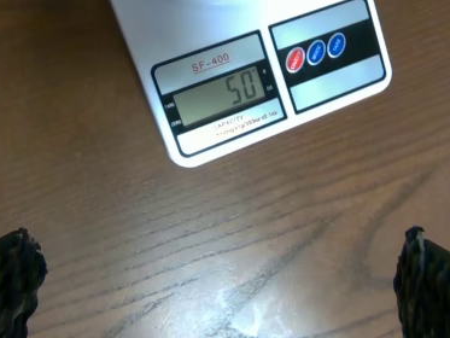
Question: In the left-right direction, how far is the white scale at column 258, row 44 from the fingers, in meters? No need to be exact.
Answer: Right 0.02 meters

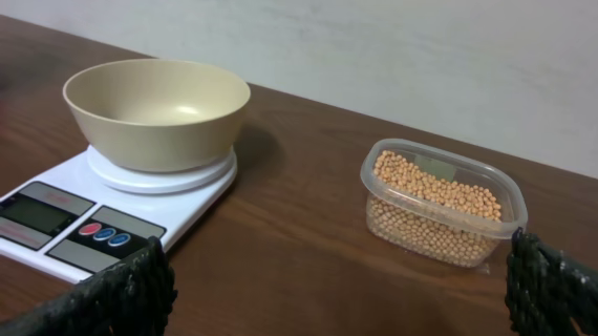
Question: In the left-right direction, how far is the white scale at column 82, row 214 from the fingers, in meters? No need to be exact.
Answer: Left 0.22 meters

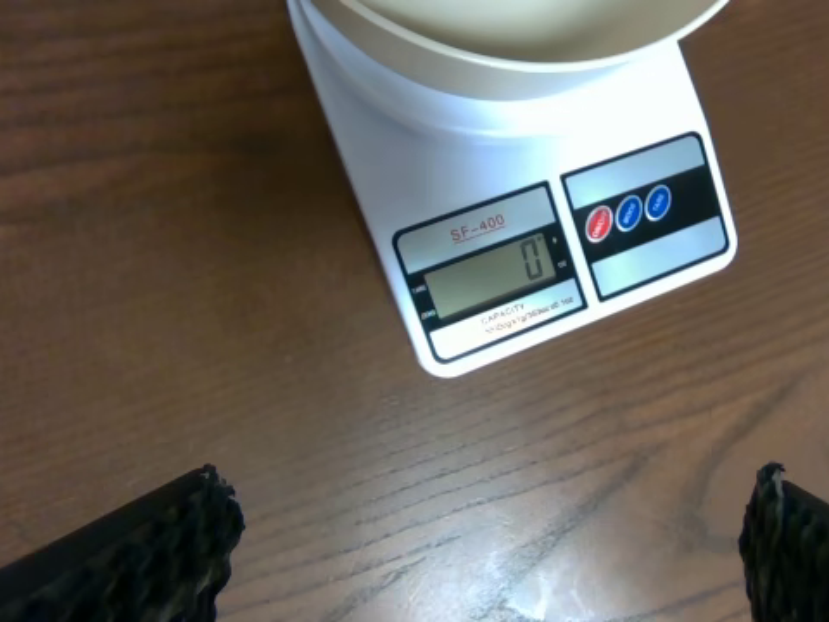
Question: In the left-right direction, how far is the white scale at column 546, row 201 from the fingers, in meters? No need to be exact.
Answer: Right 0.02 meters

